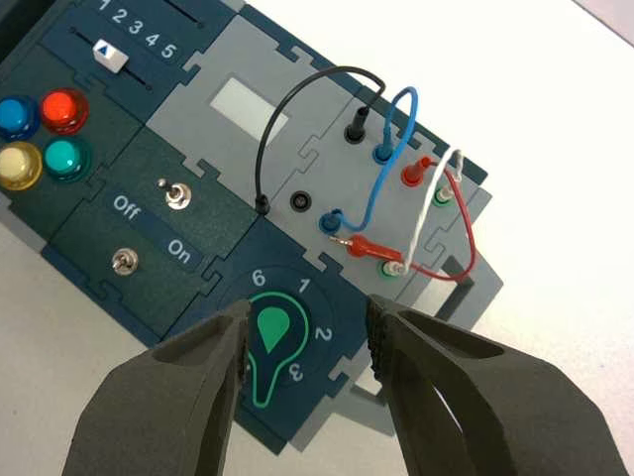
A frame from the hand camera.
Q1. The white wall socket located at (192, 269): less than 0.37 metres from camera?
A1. no white wall socket visible

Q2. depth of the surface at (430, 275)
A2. 0.239 metres

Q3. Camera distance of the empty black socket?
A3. 0.270 metres

